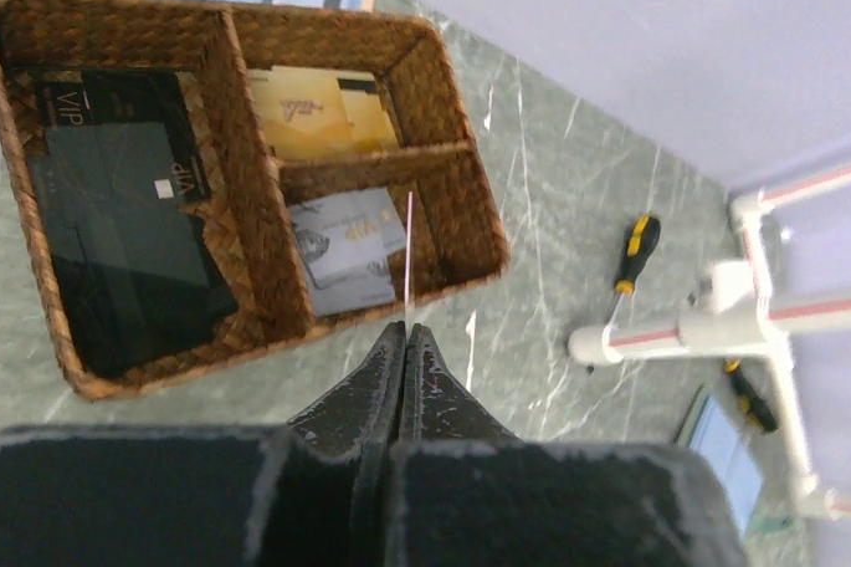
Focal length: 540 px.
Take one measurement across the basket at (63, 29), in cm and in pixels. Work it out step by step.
Real size ≈ 26.9 cm
Edge pixels: (18, 205), (454, 83)
Size in pixels = √((454 - 18)² + (205 - 83)²) = 453 px
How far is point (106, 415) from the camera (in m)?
0.290
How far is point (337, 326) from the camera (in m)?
0.293
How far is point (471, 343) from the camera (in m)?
0.442
